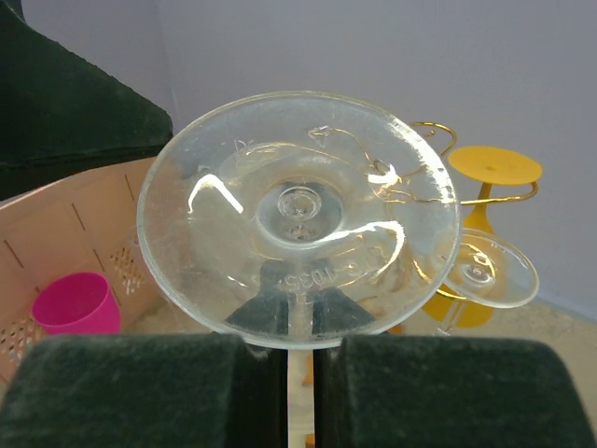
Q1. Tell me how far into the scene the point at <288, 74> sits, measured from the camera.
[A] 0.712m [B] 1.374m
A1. A

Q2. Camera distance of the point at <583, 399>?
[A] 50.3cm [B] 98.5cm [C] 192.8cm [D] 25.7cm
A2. A

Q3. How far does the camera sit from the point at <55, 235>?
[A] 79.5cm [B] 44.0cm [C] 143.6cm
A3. B

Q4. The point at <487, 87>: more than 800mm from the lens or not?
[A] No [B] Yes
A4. A

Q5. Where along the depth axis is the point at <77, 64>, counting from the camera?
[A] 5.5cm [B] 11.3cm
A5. B

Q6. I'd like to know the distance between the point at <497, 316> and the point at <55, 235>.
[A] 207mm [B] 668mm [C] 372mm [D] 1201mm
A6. B

